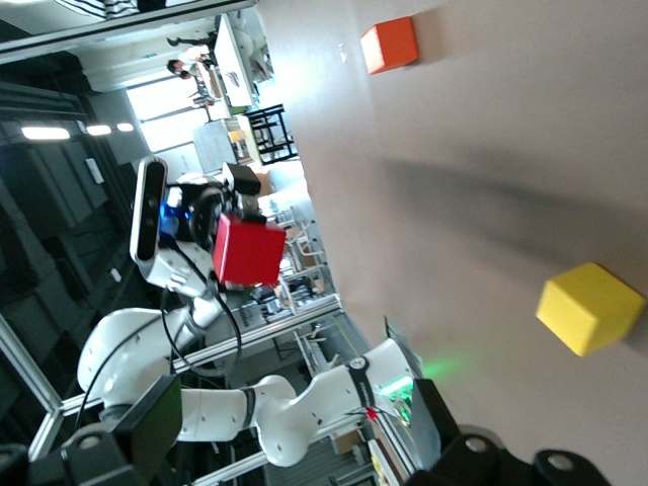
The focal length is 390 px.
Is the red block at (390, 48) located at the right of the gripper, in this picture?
Yes

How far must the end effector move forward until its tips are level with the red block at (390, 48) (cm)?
Around 33.8cm forward.

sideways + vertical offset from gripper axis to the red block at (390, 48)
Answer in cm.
It's 9.1cm right and 26.0cm up in the gripper's frame.

